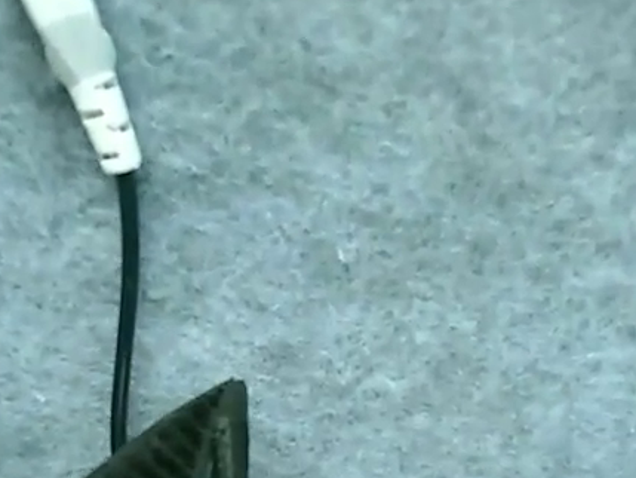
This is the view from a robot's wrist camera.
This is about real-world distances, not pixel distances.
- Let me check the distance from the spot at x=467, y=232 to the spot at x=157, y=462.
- 70 mm.
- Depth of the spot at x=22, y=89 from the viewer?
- 118 mm.
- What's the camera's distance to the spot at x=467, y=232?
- 129 mm.
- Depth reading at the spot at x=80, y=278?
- 127 mm.
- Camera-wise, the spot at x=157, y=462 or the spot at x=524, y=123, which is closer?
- The spot at x=157, y=462.
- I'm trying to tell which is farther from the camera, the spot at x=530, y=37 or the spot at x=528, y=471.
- The spot at x=528, y=471.
